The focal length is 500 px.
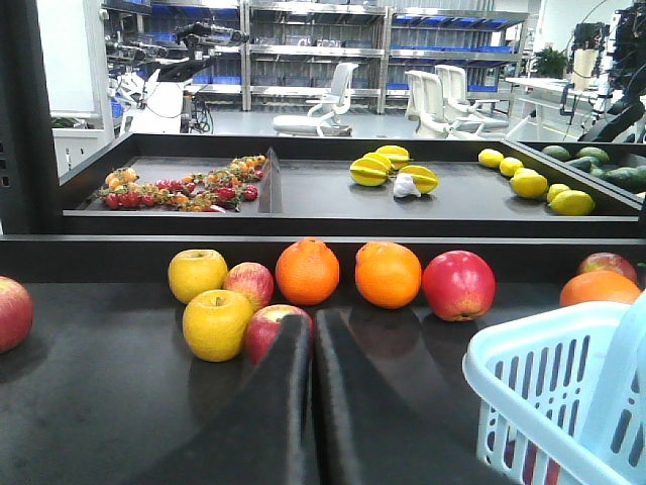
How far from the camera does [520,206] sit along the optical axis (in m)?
1.160

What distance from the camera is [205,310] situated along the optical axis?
0.562 meters

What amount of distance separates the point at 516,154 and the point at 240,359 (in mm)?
1116

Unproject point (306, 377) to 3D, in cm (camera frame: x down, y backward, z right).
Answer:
(2.9, -9.5, 0.0)

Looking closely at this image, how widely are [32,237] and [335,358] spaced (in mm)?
739

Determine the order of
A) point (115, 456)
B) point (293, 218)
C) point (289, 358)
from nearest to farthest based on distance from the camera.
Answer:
1. point (289, 358)
2. point (115, 456)
3. point (293, 218)

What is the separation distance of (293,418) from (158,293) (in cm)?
69.3

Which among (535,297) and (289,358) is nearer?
(289,358)

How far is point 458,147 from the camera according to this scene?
152.9 centimetres

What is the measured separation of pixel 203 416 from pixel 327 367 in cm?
44.5

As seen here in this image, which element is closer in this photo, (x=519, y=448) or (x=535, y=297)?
(x=519, y=448)

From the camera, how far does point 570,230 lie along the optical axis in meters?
0.890

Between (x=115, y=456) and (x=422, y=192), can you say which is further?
(x=422, y=192)

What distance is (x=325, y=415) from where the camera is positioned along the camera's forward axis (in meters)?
0.079

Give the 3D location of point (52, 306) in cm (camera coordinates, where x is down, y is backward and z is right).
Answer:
(11.0, -68.2, -34.1)

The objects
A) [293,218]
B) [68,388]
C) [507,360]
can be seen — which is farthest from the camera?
[293,218]

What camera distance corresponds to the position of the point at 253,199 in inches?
45.26

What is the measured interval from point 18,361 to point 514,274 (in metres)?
0.693

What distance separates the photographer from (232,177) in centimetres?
119.5

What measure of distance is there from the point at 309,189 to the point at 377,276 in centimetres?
58.8

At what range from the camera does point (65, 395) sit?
0.516 m

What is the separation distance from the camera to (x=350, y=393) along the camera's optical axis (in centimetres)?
8.1

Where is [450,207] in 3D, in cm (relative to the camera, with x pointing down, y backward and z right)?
(-3.8, -113.3, 32.1)
